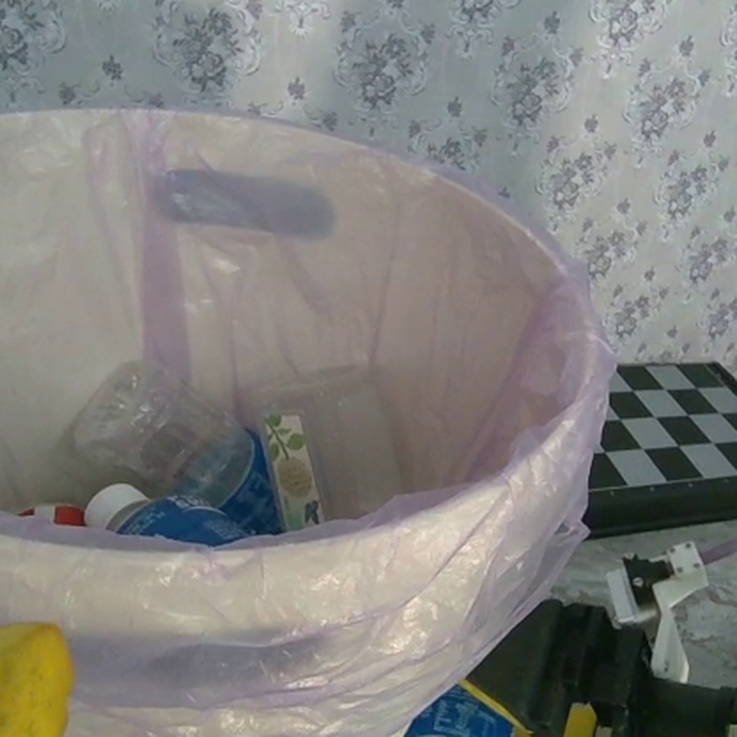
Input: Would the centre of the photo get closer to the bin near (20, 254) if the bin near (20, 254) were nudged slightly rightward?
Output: Yes
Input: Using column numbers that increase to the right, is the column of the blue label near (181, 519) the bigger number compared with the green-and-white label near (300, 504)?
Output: No
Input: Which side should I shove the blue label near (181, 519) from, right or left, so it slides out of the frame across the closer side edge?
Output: Right
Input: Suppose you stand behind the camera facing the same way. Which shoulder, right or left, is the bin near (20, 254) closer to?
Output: Left
